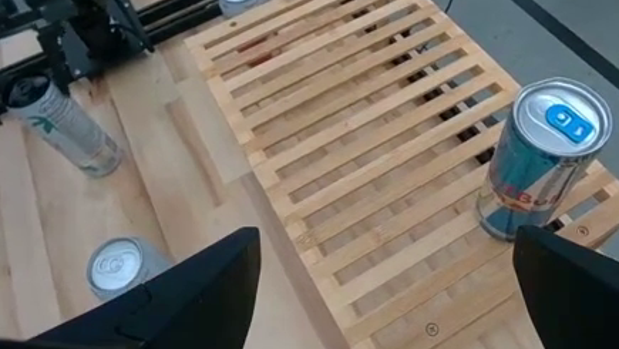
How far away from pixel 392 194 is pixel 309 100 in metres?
0.128

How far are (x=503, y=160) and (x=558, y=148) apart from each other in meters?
0.044

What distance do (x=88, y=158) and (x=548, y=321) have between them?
2.047 ft

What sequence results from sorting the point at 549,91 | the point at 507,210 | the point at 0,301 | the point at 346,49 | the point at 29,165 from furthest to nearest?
the point at 29,165
the point at 0,301
the point at 346,49
the point at 507,210
the point at 549,91

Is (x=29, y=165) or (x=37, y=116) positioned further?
(x=29, y=165)

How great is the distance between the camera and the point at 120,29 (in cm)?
74.7

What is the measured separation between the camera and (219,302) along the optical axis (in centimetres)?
8.1

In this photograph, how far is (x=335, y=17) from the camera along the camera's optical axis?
0.498 m

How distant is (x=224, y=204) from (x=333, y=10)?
27.5cm

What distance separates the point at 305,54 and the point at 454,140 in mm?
179

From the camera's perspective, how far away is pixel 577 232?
13.45 inches

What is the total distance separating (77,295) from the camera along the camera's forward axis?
57.2cm

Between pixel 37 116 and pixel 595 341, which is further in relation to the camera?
pixel 37 116

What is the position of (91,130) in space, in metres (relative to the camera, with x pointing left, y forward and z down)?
(0.272, 0.601, -0.056)

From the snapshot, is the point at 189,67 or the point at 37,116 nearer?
the point at 37,116

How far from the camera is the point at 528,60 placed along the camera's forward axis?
5.602 ft

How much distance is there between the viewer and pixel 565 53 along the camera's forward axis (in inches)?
66.91

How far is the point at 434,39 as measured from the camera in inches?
18.61

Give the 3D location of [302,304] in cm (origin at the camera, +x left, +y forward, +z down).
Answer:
(0.7, 52.4, 14.6)

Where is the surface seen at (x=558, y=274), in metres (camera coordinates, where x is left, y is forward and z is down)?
(-0.048, 0.085, 0.019)

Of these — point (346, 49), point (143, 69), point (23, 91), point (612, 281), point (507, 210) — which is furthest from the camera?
point (143, 69)

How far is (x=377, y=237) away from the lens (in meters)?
0.370

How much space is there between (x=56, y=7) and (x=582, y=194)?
54.7cm
